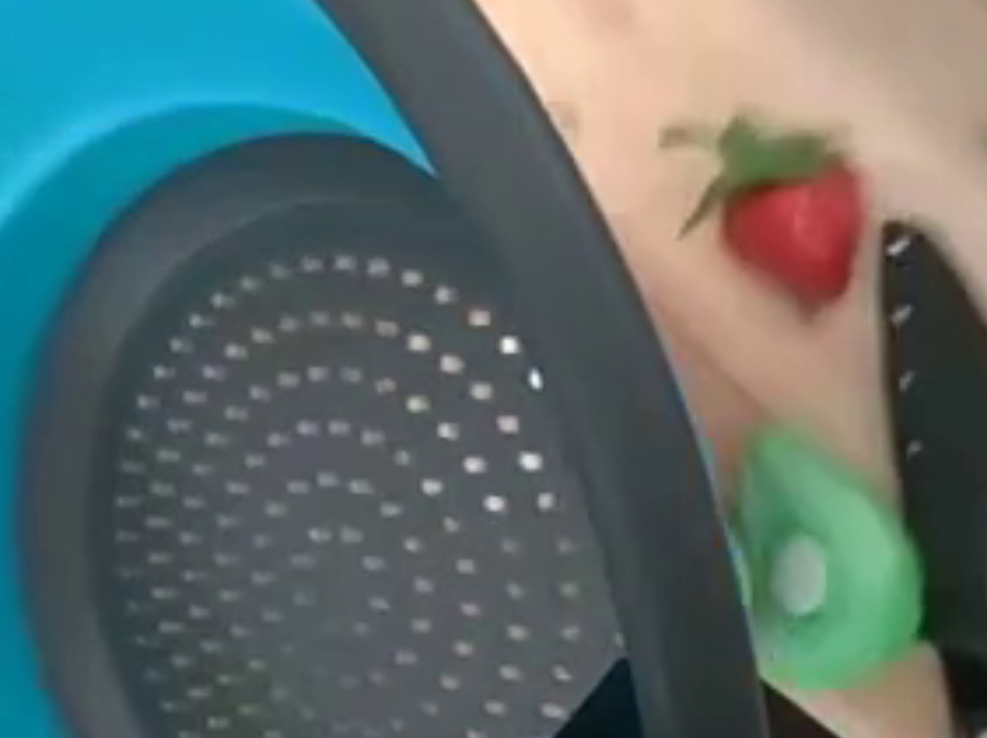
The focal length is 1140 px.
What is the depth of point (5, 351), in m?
0.182
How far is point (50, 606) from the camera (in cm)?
19.6
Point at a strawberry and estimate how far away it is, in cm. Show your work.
Location: (789, 197)
Edges: (731, 249), (803, 132)
Span in pixels = sqrt((803 - 731)^2 + (249 - 132)^2) = 137 px
Real span: about 2.8 cm
Distance = focal length * real span / span in pixels = 1140 * 2.8 / 137 = 23.3 cm
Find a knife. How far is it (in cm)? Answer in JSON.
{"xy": [974, 487], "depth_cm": 25.3}
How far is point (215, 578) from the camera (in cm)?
18.0
